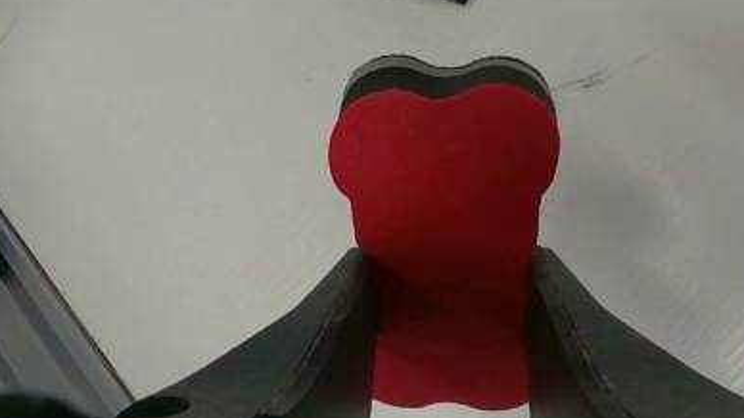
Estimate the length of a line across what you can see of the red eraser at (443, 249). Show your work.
Actual span ≈ 6.7 cm
Edge pixels: (443, 68), (443, 401)
Span in the image = 401 - 68 = 333 px
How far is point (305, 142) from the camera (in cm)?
32.2
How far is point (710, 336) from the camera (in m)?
0.261
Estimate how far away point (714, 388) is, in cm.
8.0
